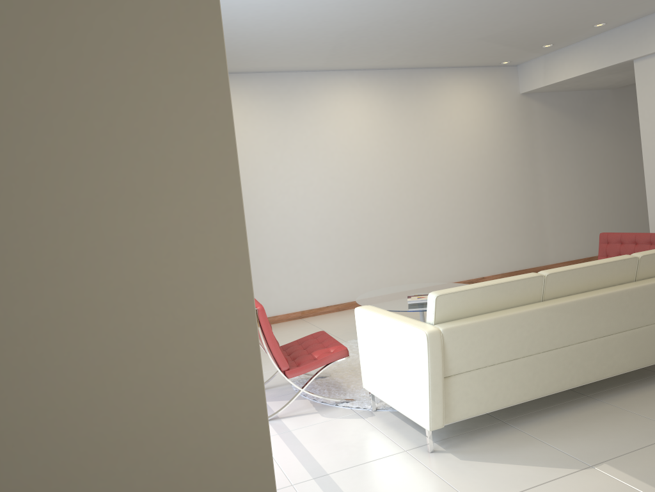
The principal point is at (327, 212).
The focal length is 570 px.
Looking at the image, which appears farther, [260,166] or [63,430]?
[260,166]

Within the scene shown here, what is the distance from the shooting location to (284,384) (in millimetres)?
4764

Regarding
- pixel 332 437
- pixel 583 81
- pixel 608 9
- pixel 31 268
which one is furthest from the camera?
pixel 583 81

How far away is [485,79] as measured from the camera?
842 cm

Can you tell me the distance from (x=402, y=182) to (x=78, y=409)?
7051 millimetres

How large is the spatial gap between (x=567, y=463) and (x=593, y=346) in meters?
0.88

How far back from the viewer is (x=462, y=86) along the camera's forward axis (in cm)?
828

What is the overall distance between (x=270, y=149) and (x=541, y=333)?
4.58m

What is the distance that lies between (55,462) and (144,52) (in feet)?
2.59

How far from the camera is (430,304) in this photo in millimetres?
3211

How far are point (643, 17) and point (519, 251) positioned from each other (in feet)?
11.7

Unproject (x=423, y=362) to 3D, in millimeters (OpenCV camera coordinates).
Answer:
(532, 831, 3148)

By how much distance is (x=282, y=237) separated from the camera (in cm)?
726

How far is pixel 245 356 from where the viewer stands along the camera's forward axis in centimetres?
117

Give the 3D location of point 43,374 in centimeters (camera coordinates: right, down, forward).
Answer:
(-52, 30, 104)

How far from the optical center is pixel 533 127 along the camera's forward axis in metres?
8.74

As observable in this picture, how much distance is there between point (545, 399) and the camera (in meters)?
3.84

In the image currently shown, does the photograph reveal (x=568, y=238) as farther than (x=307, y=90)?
Yes

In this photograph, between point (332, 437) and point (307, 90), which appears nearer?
point (332, 437)

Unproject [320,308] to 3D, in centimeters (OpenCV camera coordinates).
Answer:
(-10, 125, 742)

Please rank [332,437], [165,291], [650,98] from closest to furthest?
1. [165,291]
2. [332,437]
3. [650,98]

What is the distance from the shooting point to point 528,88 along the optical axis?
334 inches

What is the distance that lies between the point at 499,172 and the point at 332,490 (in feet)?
21.1
